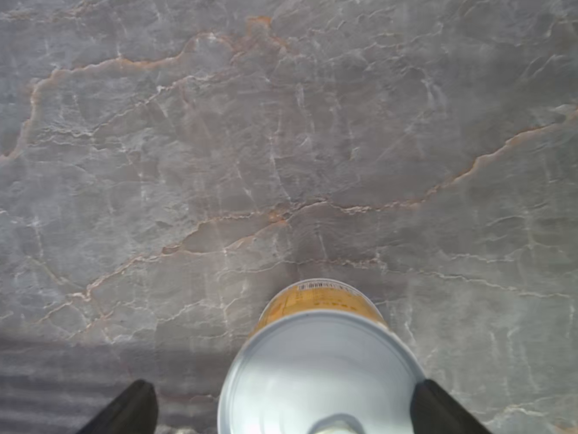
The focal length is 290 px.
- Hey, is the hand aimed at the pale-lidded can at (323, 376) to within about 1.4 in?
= yes
